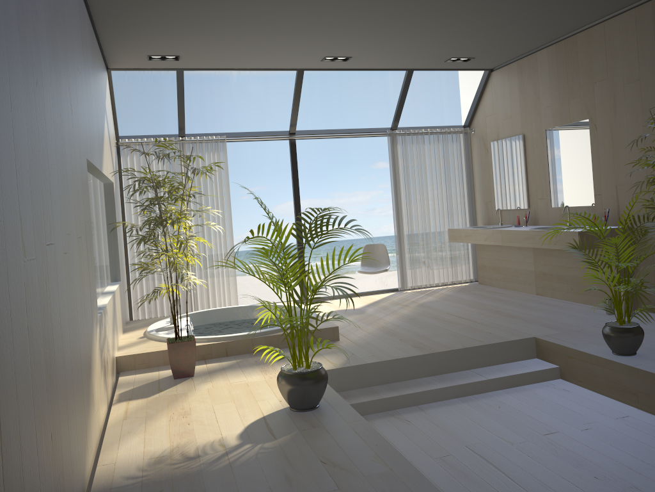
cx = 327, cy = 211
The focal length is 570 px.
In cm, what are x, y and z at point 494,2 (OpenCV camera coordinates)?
(140, -174, 473)

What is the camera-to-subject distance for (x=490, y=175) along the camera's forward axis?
24.1 ft

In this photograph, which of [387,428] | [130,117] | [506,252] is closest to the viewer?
[387,428]

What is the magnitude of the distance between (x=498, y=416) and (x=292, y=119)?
4363 mm

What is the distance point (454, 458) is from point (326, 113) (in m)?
15.2

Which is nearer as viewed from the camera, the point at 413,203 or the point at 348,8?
the point at 348,8

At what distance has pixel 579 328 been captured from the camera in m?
4.71

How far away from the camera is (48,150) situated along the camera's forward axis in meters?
2.19

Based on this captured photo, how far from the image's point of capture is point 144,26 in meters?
4.67

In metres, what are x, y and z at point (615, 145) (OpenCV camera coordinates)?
(2.72, -0.62, 5.34)

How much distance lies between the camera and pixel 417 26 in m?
5.21

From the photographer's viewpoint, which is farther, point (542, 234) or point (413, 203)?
point (413, 203)

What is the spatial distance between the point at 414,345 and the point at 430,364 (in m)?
0.30

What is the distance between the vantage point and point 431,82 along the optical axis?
1764cm

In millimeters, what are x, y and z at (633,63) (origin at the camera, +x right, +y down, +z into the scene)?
(2743, -1326, 5074)

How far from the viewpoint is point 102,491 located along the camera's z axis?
2.44 meters

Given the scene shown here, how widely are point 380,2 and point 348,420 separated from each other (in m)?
3.17

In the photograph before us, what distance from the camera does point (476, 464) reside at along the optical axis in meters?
3.00

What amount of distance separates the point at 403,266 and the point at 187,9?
14.1 ft

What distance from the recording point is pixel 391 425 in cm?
362

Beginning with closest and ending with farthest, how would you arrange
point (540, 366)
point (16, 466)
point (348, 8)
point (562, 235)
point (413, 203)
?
1. point (16, 466)
2. point (540, 366)
3. point (348, 8)
4. point (562, 235)
5. point (413, 203)

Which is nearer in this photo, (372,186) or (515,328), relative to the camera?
(515,328)

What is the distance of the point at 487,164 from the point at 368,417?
4.52 meters
